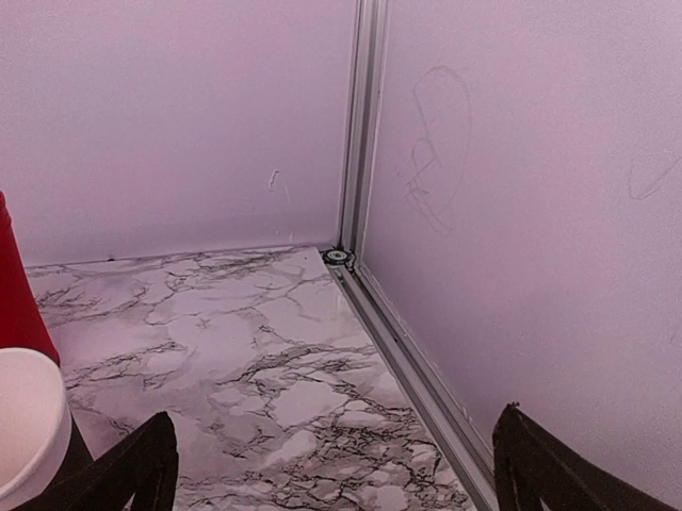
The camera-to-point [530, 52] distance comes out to 8.0 inches.
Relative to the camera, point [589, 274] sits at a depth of 7.2 inches.
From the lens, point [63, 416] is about 4.2 inches away.
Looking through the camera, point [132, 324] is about 12.6 inches away.
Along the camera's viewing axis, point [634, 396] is 5.7 inches out.
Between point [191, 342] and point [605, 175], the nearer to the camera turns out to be point [605, 175].
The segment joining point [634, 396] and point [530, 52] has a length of 9.0 inches.
